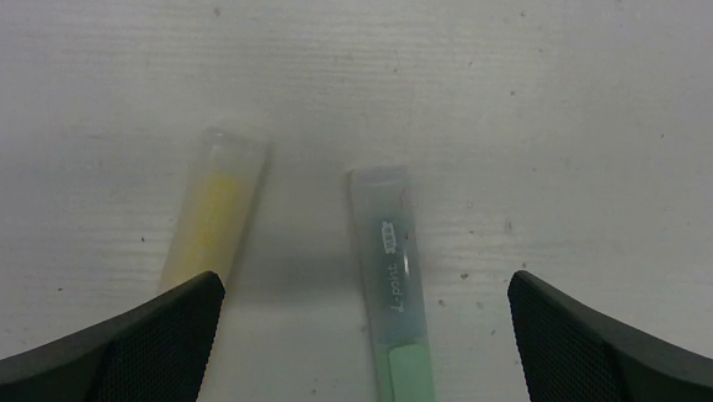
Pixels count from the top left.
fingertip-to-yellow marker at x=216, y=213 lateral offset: 6cm left.
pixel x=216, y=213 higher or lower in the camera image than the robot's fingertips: Higher.
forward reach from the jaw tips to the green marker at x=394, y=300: 3cm.
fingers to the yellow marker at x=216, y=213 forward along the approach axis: 4cm.
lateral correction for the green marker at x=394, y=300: Right.
